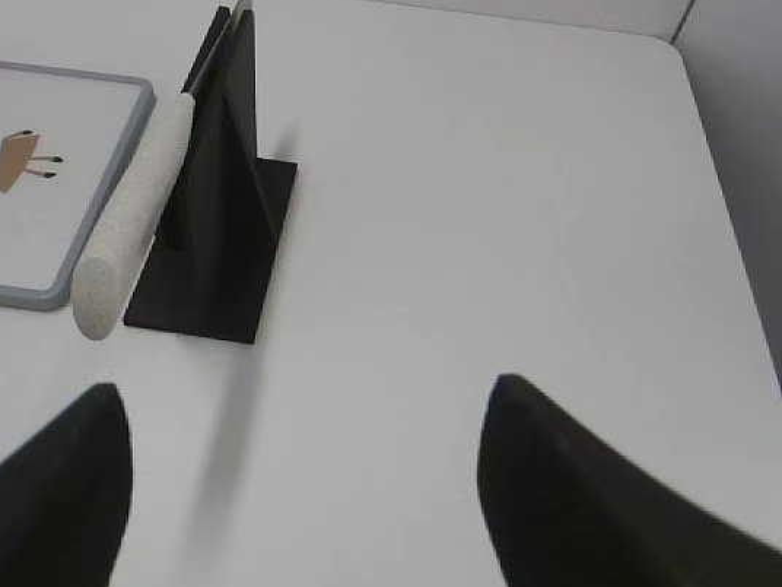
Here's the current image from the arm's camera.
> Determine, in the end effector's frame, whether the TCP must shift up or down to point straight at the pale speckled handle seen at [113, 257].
You'd move down.
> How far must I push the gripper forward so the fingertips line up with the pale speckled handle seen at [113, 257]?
Roughly 5.6 inches ahead of the tips.
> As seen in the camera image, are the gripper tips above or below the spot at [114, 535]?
In the camera image, the gripper tips are above the spot at [114, 535].
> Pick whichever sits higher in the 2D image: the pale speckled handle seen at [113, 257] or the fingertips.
In the 2D image, the pale speckled handle seen at [113, 257] appears higher than the fingertips.
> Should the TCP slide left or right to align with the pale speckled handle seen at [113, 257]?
I'd say left.
